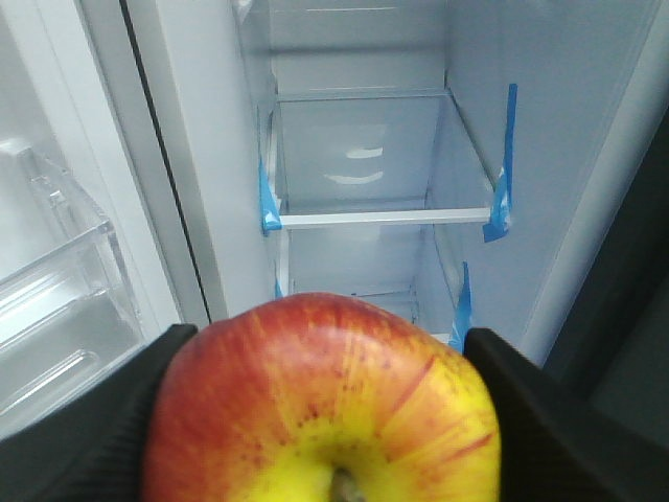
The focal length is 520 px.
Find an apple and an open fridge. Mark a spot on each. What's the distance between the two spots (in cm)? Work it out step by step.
Apple: at (325, 402), depth ≈ 7.6 cm
Open fridge: at (366, 157), depth ≈ 105.2 cm
Gap in the image plane ≈ 19.1 cm
Depth gap = 105.2 − 7.6 = 97.6 cm
Distance = √(gap in the image plane² + depth gap²) = √(19.1² + 97.6²) = 99.5 cm
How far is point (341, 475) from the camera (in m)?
0.081
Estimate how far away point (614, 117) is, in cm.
43.4
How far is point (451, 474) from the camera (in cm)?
6.4
